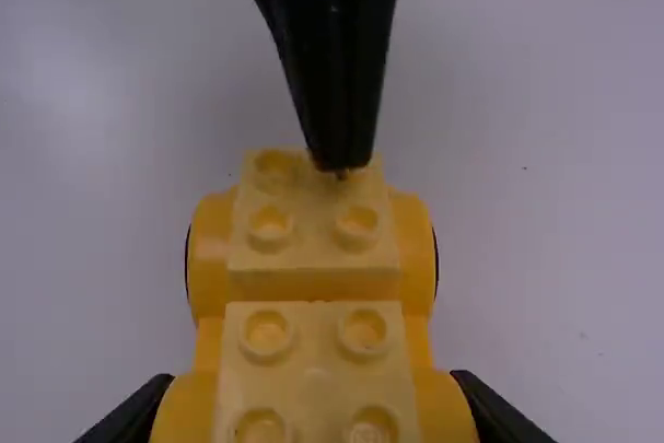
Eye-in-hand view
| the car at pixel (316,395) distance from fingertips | 2.9 centimetres |
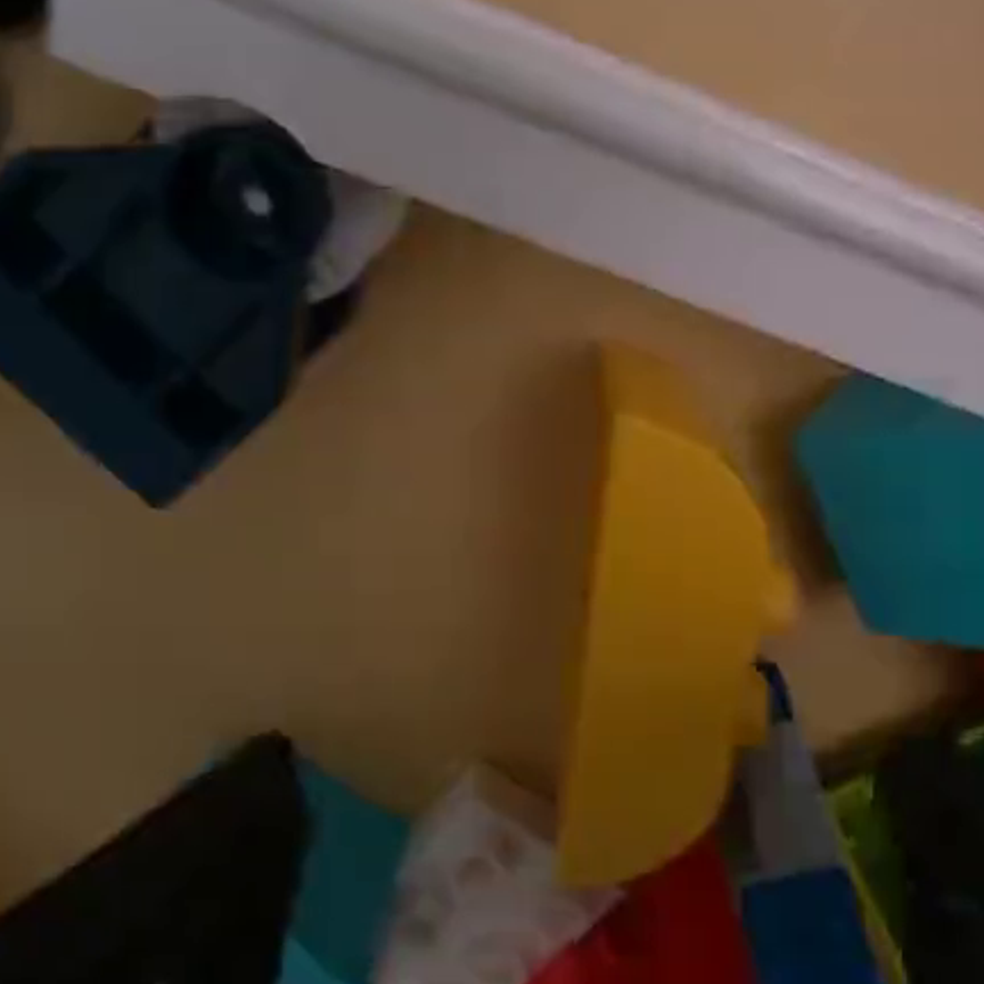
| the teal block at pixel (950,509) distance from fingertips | 5.1 centimetres |
